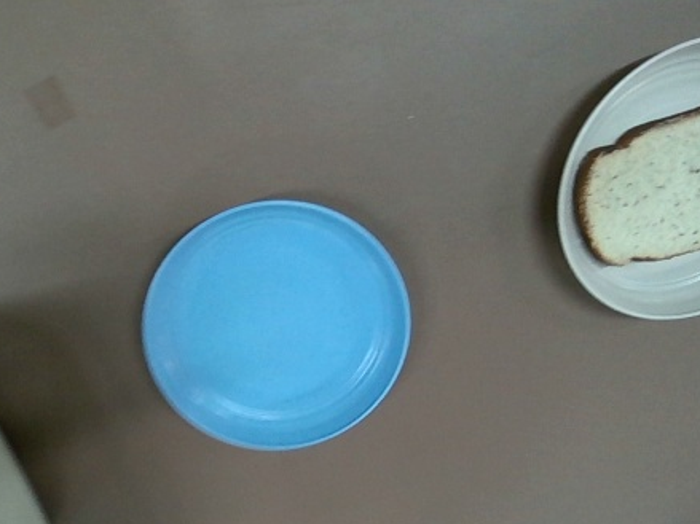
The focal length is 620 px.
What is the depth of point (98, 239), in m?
0.46
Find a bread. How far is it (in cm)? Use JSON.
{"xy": [680, 185], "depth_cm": 43.9}
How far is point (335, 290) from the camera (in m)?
0.47
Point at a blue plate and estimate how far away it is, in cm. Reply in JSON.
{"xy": [276, 309], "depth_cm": 47.4}
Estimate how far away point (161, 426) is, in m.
0.52
